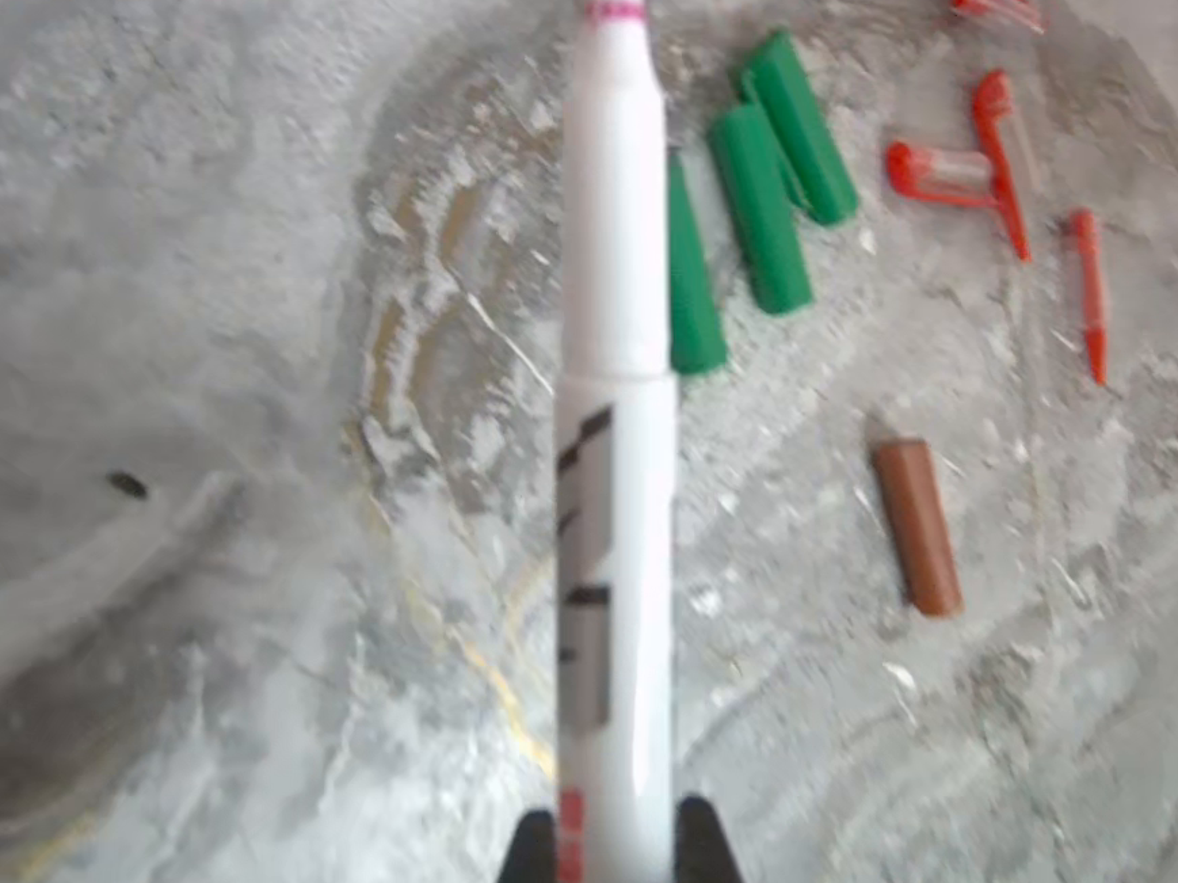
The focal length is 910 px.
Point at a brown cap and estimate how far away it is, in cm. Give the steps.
Location: (904, 468)
Edge pixels: (898, 439), (942, 615)
Apparent size = √((942 − 898)² + (615 − 439)²) = 181 px
True size ≈ 4.1 cm
Depth = focal length × true size ÷ apparent size = 910 × 4.1 ÷ 181 = 20.6 cm
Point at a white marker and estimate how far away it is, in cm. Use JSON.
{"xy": [598, 830], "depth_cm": 7.5}
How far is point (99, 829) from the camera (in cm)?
11.3
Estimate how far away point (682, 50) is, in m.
0.19
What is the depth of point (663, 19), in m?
0.18
